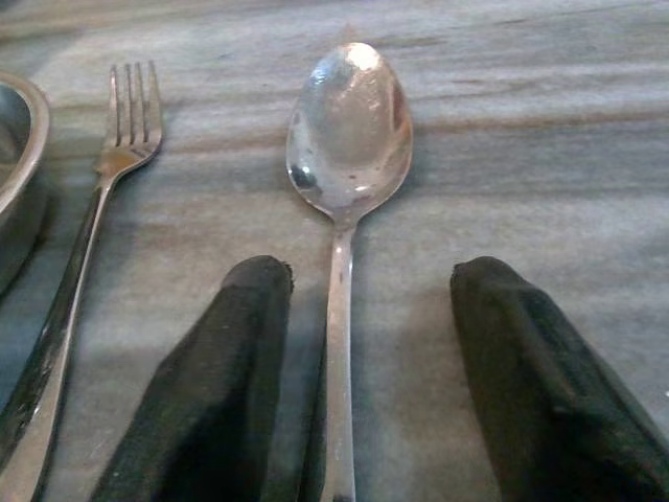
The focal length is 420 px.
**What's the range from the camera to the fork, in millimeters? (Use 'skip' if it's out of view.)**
137 mm

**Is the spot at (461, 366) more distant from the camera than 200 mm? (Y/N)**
N

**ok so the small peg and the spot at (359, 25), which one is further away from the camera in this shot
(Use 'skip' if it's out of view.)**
skip

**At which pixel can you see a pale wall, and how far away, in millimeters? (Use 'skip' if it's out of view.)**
skip

